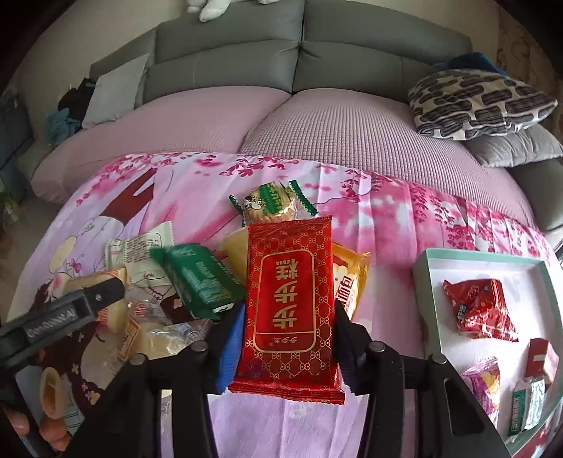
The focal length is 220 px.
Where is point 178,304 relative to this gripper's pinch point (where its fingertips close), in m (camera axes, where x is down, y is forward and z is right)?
(0.010, 0.033, -0.090)

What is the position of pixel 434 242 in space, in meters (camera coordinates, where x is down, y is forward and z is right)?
(-0.007, 0.199, 0.166)

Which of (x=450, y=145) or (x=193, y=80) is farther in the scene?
(x=193, y=80)

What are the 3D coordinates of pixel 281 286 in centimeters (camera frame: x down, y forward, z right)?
(1.9, 10.8, -0.2)

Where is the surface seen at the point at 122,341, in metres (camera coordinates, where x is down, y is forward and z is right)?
(0.060, 0.101, -0.105)

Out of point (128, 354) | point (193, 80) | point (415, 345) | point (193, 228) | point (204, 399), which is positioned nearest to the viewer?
point (204, 399)

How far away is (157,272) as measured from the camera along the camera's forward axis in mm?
170

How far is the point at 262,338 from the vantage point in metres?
0.097

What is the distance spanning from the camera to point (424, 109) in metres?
0.329

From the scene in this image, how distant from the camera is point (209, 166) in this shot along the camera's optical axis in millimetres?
275

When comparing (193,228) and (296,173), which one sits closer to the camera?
(193,228)

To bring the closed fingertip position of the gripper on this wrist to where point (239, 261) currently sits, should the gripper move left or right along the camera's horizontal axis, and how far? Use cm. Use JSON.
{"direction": "left", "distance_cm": 3.6}

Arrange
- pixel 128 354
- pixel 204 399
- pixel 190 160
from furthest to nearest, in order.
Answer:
pixel 190 160 > pixel 128 354 > pixel 204 399

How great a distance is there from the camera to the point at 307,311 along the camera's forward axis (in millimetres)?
99

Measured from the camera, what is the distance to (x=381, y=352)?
0.070 metres

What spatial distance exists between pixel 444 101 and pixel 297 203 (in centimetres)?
44.2

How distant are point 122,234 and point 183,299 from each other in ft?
0.423

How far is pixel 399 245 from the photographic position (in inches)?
7.70

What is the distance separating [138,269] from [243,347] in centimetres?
13.4

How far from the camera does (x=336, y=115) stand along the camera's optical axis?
0.384m

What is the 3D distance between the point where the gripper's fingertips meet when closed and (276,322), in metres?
0.030

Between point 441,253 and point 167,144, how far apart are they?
489 mm

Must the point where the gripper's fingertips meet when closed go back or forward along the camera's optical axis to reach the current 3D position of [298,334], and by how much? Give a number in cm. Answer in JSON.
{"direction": "back", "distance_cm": 3.5}

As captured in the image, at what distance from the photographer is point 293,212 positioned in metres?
0.204

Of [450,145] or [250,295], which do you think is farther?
[450,145]

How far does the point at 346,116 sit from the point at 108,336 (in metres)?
0.507

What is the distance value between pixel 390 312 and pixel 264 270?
0.113 meters
